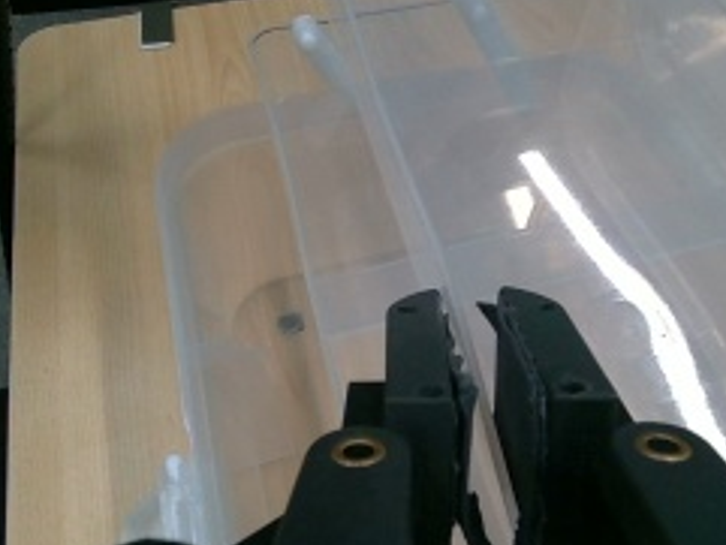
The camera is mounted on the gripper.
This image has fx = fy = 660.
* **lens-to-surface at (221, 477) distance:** 19cm
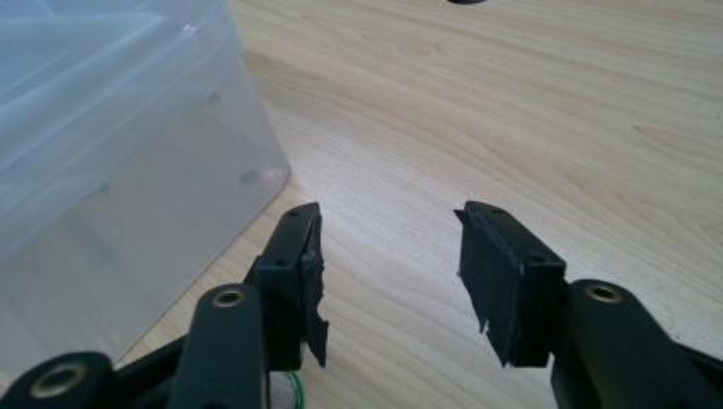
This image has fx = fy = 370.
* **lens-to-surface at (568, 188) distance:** 21cm
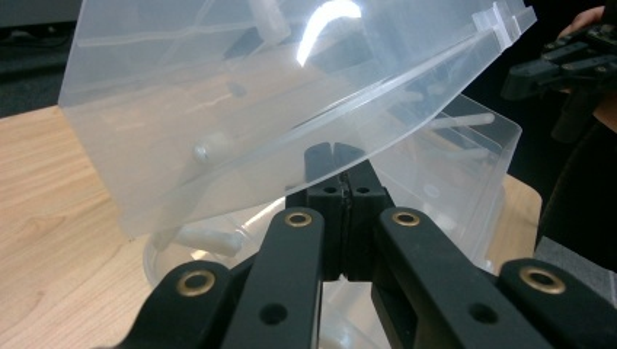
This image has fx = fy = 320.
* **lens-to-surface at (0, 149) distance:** 34cm
